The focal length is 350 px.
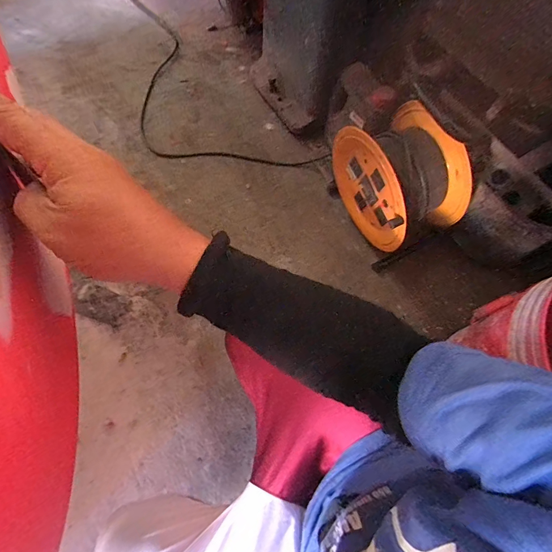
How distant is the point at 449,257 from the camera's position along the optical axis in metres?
0.898

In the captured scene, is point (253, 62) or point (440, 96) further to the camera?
point (253, 62)

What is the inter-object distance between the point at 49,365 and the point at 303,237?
0.755 metres

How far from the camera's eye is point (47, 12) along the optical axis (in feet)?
4.275

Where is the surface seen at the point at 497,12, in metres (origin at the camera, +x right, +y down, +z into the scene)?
(0.411, -0.490, 0.648)

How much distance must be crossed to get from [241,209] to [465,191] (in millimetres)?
552

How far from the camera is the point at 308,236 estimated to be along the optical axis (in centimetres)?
94.7

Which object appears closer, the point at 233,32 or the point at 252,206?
the point at 252,206

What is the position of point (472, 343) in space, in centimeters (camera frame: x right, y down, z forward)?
(38.0, 13.0, 67.2)

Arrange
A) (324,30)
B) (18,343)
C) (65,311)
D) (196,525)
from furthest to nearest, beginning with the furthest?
(324,30)
(196,525)
(65,311)
(18,343)

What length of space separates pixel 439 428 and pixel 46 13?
70.87 inches

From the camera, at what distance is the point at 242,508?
1.520 ft

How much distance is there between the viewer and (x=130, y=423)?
77.0 centimetres

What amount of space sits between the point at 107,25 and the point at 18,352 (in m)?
1.508

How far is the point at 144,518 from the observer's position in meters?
0.507

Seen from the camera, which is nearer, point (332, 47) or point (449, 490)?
point (449, 490)

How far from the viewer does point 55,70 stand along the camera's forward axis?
3.847 feet

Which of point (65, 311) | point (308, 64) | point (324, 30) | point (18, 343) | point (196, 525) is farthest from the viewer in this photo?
point (308, 64)

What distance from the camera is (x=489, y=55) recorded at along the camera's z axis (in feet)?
2.291

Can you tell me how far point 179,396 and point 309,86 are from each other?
2.841ft

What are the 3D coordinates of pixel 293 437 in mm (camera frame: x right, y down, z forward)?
(25, 223, 481)

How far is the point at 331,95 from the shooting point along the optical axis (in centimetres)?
91.8

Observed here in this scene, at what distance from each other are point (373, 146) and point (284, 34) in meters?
0.515
